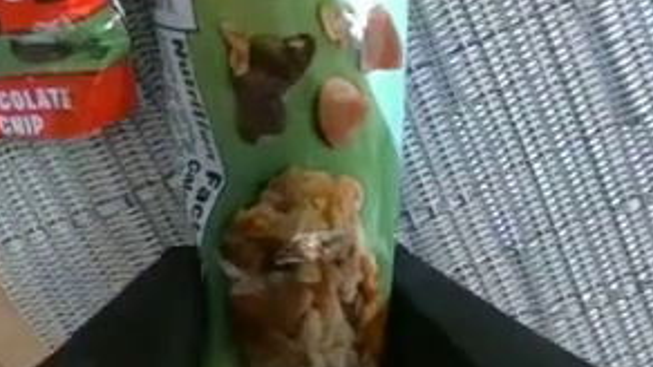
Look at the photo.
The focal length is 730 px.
- the green-orange peanut butter bar at (298,171) observed depth: 0.084 meters
- the spot at pixel (367,280) depth: 0.088 meters
- distance from the spot at pixel (396,34) to the spot at pixel (367,280): 0.029 meters
